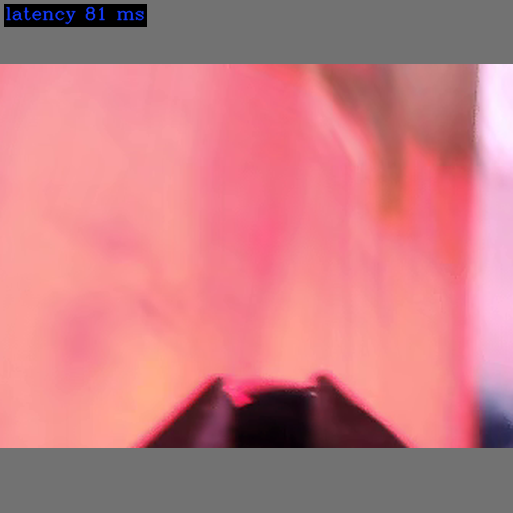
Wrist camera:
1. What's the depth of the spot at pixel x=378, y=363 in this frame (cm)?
33.5 centimetres
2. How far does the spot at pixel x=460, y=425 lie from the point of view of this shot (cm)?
31.9 centimetres
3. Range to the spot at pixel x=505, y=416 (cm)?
32.2 centimetres
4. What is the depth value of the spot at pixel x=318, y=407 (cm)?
11.5 centimetres
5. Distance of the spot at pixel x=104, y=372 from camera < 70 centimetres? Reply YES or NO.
YES
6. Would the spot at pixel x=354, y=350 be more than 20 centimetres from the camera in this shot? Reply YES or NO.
YES
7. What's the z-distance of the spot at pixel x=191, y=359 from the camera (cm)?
33.8 centimetres
